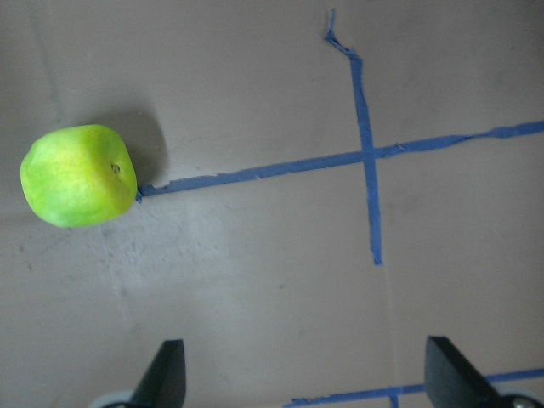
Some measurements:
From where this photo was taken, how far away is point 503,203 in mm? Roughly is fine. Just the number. 344
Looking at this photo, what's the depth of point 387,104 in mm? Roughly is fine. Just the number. 325
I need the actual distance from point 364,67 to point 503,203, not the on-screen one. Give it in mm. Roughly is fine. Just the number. 171
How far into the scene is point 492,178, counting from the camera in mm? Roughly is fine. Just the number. 338
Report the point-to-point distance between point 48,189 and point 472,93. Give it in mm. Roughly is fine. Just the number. 338
